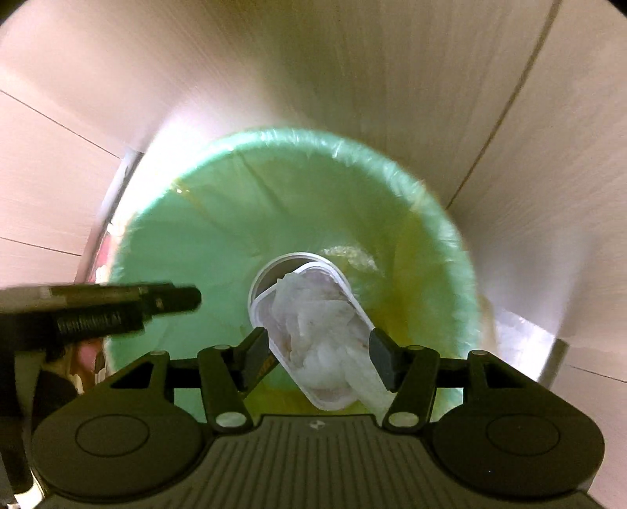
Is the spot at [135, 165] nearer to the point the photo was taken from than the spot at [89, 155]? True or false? False
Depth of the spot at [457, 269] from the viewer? Roughly 7.0 inches
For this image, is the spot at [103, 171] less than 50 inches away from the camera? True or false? True
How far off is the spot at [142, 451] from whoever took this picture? Roughly 1.5 inches
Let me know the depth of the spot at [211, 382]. Roughly 2.8 inches
